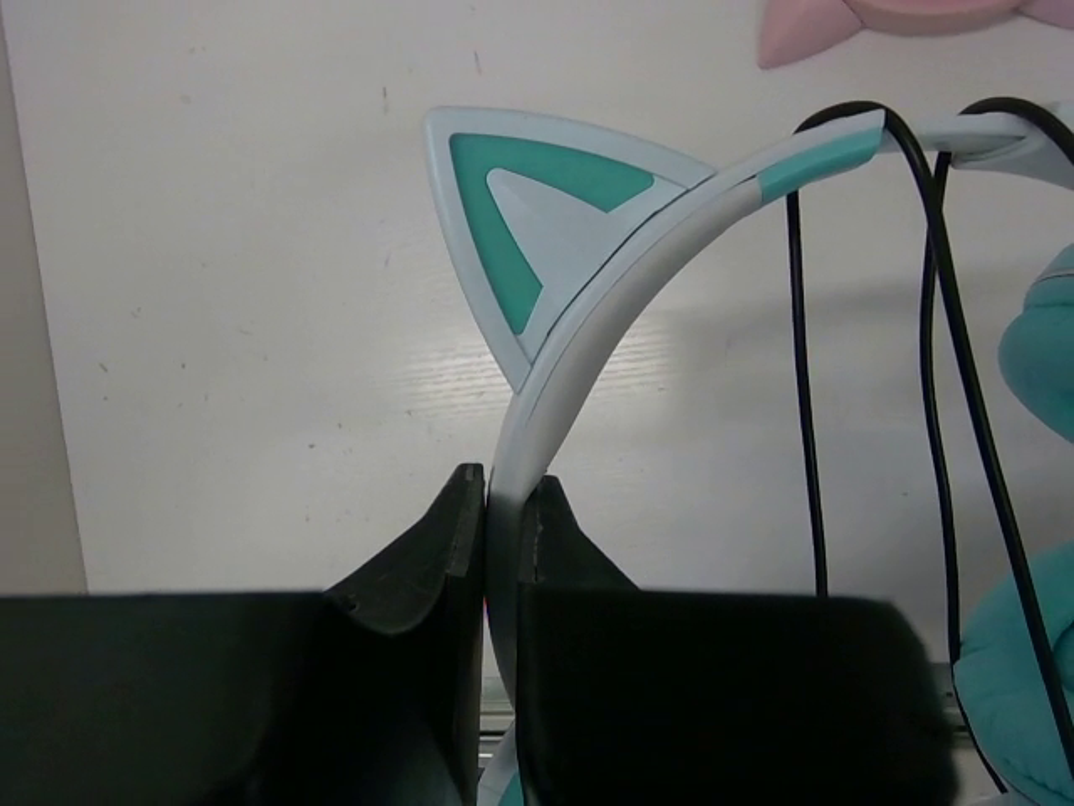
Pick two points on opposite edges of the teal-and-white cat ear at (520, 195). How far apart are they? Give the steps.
Physical size ≈ 4.0 cm
Endpoints: (429, 113), (599, 266)
Apparent size = √((599 − 429)² + (266 − 113)²) = 229 px
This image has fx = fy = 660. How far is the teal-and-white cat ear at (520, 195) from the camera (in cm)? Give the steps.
Depth = focal length × physical size ÷ apparent size = 660 × 4.0 ÷ 229 = 11.5 cm
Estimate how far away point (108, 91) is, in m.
0.471
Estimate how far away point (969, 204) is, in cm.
33.5
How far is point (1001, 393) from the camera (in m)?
0.335
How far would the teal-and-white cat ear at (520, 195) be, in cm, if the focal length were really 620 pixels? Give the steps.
Depth = focal length × physical size ÷ apparent size = 620 × 4.0 ÷ 229 = 10.8 cm
